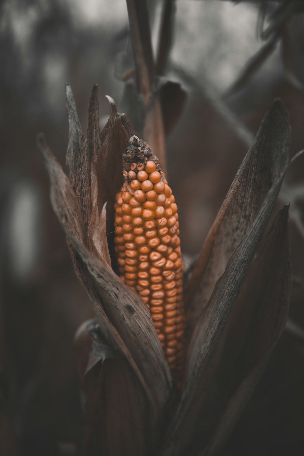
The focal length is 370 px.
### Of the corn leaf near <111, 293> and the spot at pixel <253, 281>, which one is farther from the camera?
The spot at pixel <253, 281>, it's more distant.

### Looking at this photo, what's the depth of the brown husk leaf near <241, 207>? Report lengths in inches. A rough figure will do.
10 in from the camera.

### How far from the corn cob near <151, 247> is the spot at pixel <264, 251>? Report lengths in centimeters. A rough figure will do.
It's about 10 cm.

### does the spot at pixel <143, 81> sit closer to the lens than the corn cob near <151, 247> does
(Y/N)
N.

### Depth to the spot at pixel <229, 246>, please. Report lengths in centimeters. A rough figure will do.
Roughly 28 cm.

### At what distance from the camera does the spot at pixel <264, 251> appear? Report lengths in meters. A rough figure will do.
The camera is 0.29 m from the spot at pixel <264, 251>.

